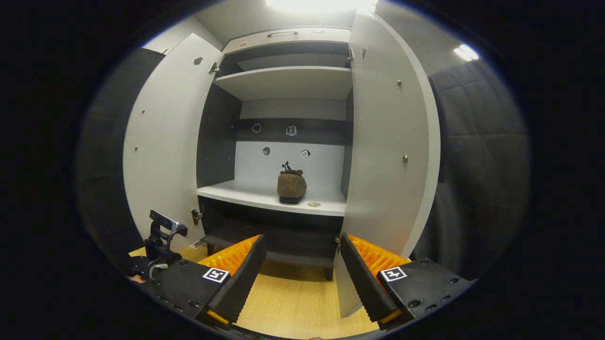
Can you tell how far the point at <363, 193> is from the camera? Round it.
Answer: That's 10 inches.
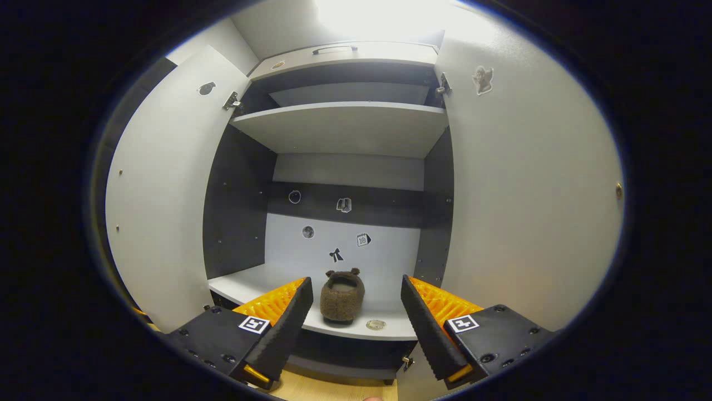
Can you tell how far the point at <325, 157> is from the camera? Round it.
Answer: That's 21 inches.
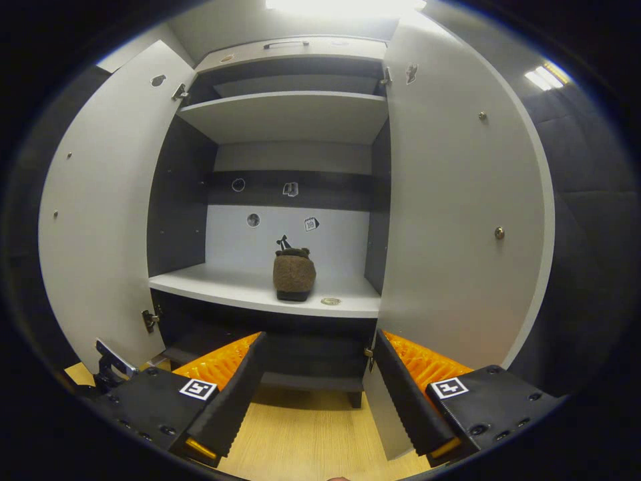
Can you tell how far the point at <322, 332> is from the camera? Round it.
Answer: That's 22 inches.
